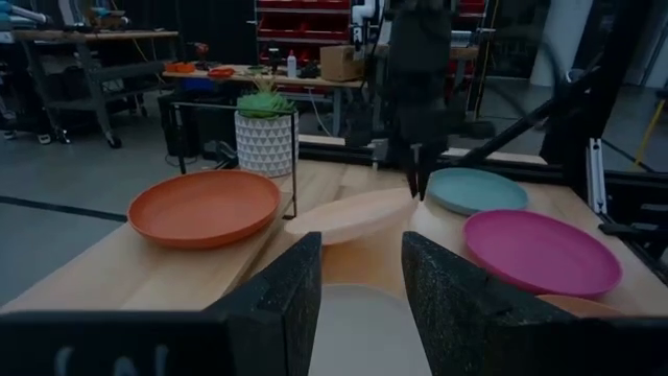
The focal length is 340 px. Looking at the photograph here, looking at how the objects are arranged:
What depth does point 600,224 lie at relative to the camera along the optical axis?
550 mm

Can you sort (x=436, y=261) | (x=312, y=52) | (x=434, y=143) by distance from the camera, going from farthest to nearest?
(x=312, y=52), (x=434, y=143), (x=436, y=261)

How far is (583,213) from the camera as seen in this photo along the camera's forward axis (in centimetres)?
59.6

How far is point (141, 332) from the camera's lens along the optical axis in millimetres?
34

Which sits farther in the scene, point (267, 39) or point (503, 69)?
point (503, 69)

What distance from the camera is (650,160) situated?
2756 millimetres

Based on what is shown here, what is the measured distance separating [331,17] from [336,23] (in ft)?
0.264

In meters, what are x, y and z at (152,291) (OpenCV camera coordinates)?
(-0.181, 0.099, 0.331)

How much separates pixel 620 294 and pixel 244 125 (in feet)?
2.119

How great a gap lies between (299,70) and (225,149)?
2385mm

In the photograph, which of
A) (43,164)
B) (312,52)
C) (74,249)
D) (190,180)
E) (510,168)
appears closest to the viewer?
(190,180)

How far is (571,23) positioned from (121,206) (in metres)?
5.191

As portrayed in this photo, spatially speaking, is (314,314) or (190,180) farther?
(190,180)

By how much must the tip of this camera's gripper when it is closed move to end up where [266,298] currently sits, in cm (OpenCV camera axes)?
(-2.3, 0.1, -4.5)

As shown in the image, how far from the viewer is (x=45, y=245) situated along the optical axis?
1.803 meters

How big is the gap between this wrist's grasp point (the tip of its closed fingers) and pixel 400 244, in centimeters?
41.2

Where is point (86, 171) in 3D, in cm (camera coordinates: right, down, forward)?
(-201.6, -15.7, 269.6)

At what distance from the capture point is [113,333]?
3.4cm

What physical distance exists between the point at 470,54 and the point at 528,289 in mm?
2349

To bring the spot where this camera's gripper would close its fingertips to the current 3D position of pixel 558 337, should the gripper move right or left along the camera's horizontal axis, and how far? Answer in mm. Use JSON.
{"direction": "right", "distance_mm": 19}

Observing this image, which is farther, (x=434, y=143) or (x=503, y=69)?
(x=503, y=69)

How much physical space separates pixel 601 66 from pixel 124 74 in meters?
3.844

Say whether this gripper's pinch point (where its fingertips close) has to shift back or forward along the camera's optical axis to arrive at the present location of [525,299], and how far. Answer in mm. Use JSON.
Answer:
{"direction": "back", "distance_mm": 45}

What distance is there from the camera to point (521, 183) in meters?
0.709

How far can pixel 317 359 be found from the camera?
12.77 inches

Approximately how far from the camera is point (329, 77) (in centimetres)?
264.3

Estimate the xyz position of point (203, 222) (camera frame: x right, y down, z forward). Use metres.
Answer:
(-0.178, 0.042, 0.451)
